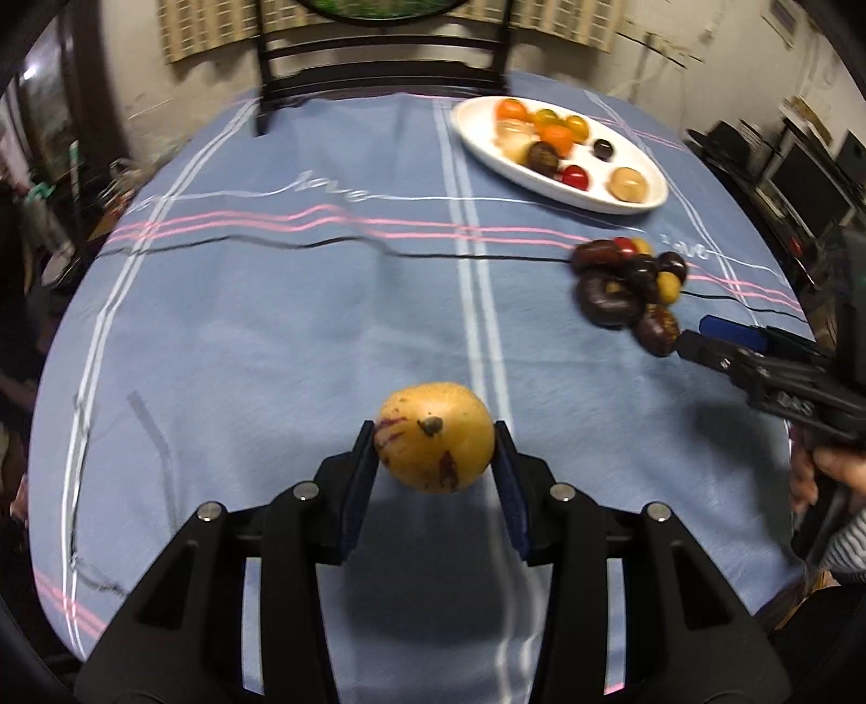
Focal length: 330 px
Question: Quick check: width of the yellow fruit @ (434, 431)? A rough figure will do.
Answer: Approximately 4 centimetres

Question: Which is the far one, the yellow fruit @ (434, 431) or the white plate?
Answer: The white plate

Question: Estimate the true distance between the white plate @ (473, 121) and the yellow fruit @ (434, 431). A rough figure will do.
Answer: Approximately 37 centimetres

